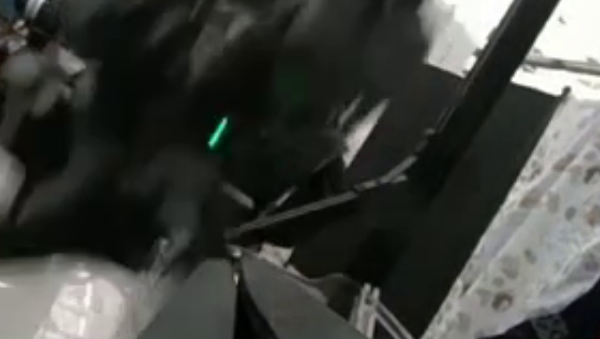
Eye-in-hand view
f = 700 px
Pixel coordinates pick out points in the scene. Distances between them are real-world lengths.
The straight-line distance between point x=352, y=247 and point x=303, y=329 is 79.5 centimeters.
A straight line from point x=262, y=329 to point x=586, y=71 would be 474.9 centimeters long.
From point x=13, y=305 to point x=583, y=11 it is 448.7 centimeters.
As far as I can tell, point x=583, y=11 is 447.2 centimeters from the camera.
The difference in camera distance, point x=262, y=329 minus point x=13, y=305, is -45.6 centimeters.
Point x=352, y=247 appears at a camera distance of 86.8 centimeters.
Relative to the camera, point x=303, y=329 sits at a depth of 7.9 centimeters.
